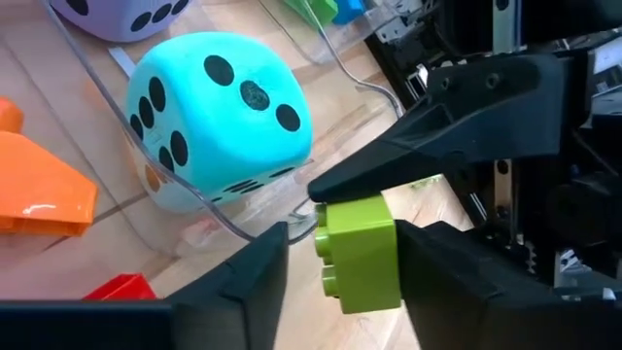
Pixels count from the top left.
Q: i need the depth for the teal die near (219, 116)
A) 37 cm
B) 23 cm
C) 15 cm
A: C
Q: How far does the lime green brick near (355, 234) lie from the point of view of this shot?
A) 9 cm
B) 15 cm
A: A
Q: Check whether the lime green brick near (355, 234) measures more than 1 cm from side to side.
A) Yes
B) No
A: A
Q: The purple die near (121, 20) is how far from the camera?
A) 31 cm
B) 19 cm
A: B
